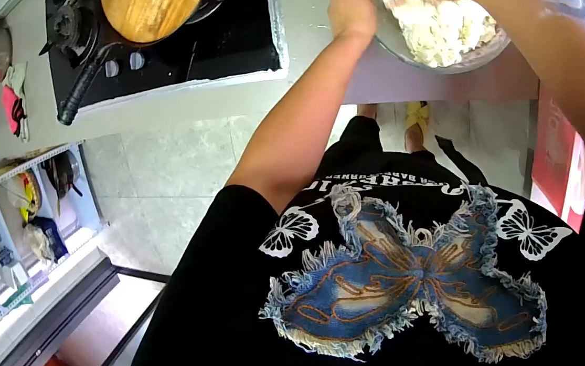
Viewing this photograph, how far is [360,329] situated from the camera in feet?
0.560

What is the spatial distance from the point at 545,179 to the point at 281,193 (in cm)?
49.0

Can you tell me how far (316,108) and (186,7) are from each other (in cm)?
29.9

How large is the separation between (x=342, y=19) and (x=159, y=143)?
5.097 feet

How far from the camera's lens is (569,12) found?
339 millimetres

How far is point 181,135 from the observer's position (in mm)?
1653

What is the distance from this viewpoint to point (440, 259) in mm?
201

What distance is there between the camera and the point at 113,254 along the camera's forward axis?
7.107ft

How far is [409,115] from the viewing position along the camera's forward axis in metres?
1.254

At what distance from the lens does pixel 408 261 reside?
19.8 cm

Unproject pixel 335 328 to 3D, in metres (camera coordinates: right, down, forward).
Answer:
(0.023, 0.084, 0.172)

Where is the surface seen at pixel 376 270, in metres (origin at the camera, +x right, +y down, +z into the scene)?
(0.053, 0.057, 0.199)

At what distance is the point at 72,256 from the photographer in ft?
5.582

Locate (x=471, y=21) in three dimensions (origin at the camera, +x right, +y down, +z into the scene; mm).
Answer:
(250, -232, 366)

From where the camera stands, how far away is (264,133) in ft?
1.155
